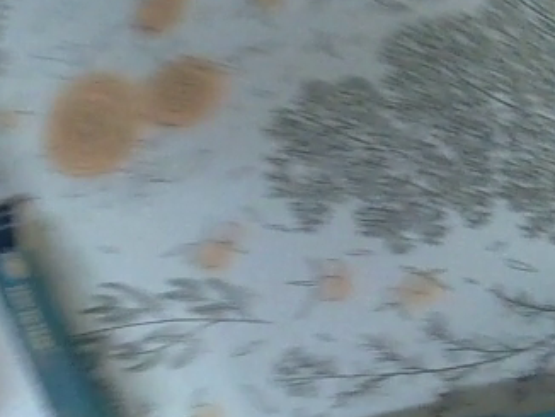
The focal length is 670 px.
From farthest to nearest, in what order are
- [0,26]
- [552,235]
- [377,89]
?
1. [0,26]
2. [377,89]
3. [552,235]

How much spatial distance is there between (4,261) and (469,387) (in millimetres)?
174

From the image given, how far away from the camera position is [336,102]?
25.3 cm

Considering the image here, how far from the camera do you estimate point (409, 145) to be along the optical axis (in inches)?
9.61

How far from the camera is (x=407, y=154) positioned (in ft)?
0.799

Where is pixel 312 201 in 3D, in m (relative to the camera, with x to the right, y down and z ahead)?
(0.012, -0.002, 0.248)

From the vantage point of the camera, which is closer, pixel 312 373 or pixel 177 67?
pixel 312 373

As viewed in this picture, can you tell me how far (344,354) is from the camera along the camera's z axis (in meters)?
0.234

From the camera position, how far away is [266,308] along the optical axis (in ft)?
0.800

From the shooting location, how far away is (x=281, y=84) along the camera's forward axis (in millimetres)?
260

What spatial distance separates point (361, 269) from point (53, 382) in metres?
0.118

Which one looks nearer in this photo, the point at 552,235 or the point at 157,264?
the point at 552,235

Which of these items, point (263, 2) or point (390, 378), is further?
point (263, 2)

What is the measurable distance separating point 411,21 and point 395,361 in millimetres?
124

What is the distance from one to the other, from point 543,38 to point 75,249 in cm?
19.2

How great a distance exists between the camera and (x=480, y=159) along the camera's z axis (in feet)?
0.779

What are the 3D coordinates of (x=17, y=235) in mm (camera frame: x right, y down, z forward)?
(-106, 11, 263)

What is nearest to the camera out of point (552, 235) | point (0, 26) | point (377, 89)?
point (552, 235)

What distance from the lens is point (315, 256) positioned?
244mm

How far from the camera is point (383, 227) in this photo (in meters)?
0.240

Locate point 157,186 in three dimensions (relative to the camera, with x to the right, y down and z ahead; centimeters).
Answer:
(-4.8, -0.9, 26.3)

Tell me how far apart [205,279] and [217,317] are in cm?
1.5

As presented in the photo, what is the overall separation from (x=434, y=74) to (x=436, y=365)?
0.103 meters
